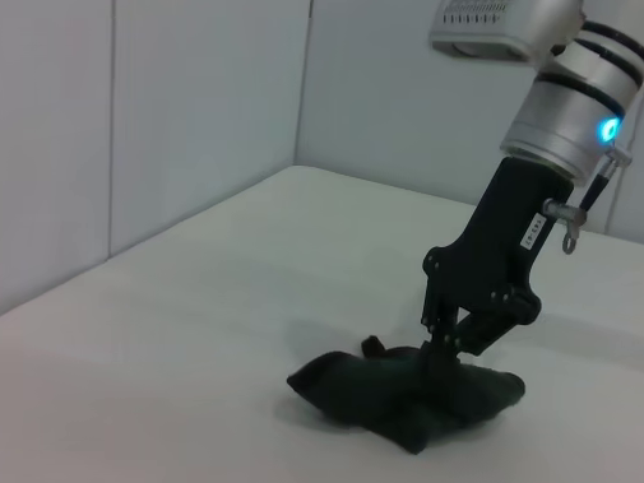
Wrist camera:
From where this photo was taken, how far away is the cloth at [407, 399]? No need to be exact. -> 49 centimeters.
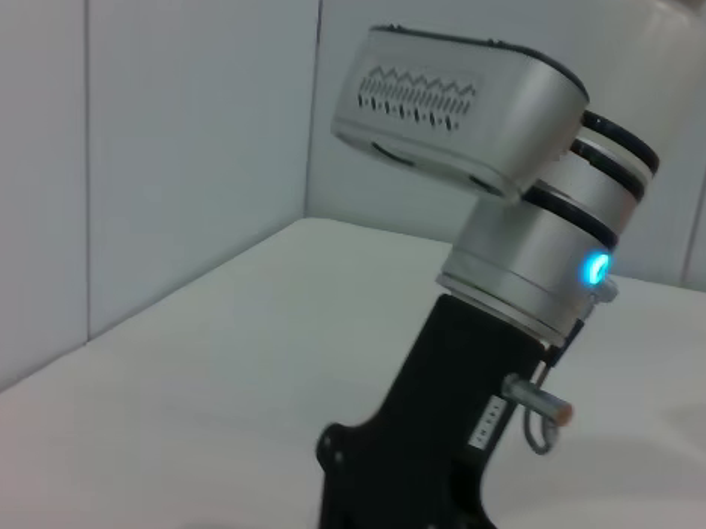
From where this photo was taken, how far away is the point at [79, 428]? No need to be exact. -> 55 centimeters.
